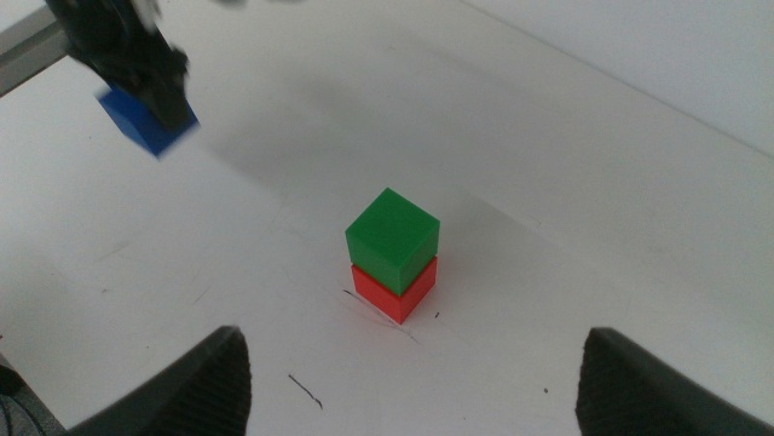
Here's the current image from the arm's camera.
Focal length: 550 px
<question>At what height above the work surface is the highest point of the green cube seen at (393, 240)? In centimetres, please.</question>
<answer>Its top is 11.7 centimetres up.</answer>
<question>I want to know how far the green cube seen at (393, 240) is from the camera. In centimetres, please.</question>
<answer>It's about 38.4 centimetres away.</answer>
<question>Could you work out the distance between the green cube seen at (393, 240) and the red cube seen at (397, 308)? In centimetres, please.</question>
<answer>That's roughly 8.3 centimetres.</answer>
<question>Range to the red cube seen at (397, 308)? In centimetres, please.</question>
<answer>44.3 centimetres from the camera.</answer>
